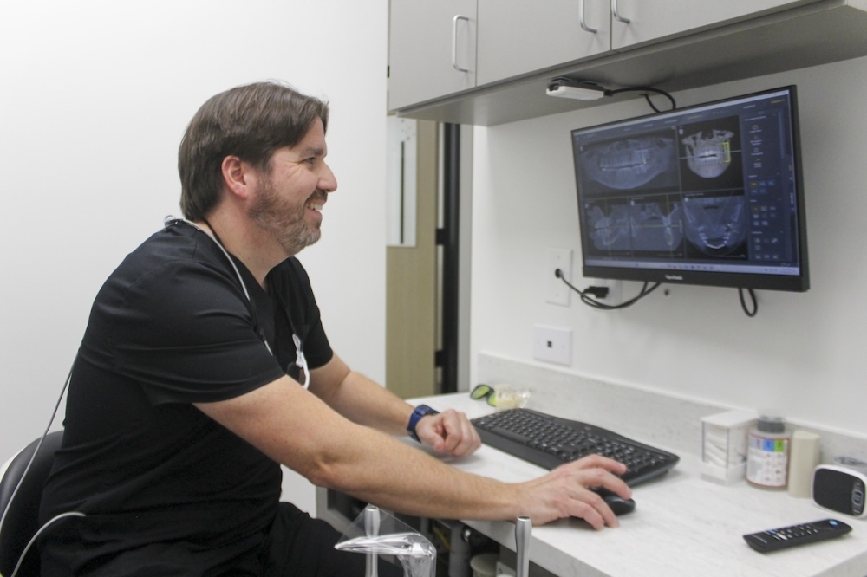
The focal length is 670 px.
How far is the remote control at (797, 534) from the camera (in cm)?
100.5
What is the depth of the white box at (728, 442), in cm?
127.8
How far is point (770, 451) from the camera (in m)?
1.235
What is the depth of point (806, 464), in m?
1.197
